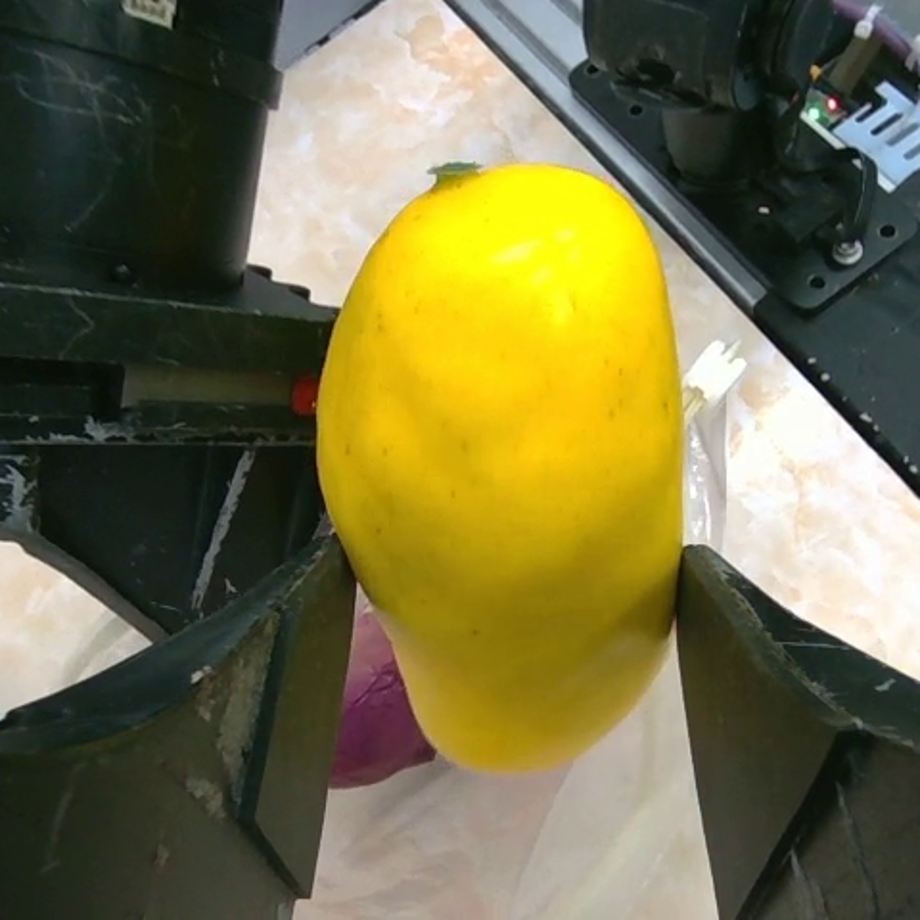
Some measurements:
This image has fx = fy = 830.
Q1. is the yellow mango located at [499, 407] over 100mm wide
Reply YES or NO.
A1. NO.

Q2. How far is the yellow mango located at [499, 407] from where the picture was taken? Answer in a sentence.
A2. The yellow mango located at [499, 407] sits about 112mm away.

